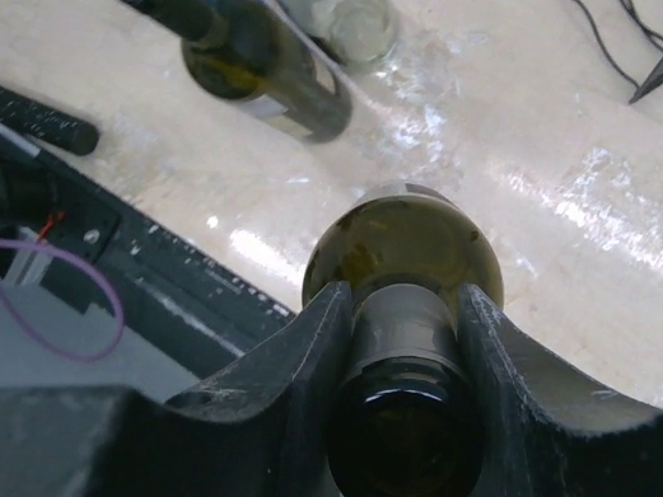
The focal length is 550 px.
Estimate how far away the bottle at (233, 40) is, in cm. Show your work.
Physical size ≈ 7.0 cm
Edge pixels: (195, 80), (266, 8)
Apparent size = √((266 - 195)² + (80 - 8)²) = 101 px
Distance from the camera = focal length × physical size / apparent size = 550 × 7.0 / 101 = 38.1 cm
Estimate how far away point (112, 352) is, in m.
0.59
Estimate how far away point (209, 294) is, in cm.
57.8
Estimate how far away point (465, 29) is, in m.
0.55
